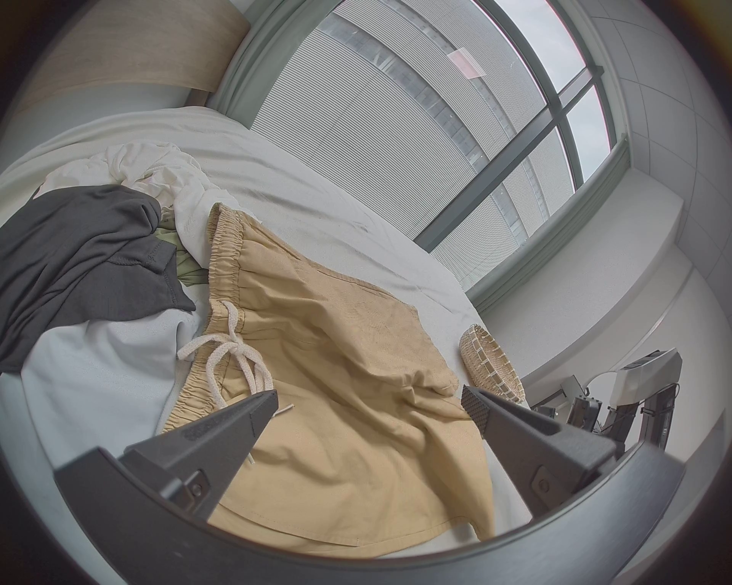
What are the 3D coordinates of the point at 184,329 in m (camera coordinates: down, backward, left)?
(0.031, -0.126, 0.149)

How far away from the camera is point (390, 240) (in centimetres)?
83.8

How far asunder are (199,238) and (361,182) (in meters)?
1.099

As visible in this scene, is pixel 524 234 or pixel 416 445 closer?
pixel 416 445

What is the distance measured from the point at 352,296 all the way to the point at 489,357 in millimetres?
559

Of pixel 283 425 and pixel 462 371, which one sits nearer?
pixel 283 425

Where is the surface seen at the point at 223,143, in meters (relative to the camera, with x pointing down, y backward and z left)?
(-0.445, -0.419, 0.423)

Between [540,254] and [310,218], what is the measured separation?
78.06 inches

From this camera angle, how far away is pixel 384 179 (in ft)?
3.620

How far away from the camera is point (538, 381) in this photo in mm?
1511

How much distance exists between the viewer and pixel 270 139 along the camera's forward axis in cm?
83.0

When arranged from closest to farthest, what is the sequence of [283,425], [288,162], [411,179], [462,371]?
[283,425]
[462,371]
[288,162]
[411,179]

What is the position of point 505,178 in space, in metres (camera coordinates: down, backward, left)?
(-0.782, -1.049, -0.961)

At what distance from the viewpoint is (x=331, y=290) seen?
13.14 inches

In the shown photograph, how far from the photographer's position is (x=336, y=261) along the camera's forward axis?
41.0 centimetres

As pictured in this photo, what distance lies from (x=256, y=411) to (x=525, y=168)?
5.849 ft

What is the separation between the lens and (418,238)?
4.739ft

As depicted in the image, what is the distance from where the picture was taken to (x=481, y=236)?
137.5 cm

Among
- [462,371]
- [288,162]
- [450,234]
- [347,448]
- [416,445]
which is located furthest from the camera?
[450,234]

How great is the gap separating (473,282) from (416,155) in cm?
123.1

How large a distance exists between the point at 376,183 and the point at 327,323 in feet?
3.800

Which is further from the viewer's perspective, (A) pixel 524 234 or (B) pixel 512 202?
(A) pixel 524 234

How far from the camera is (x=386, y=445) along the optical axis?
19.9 cm
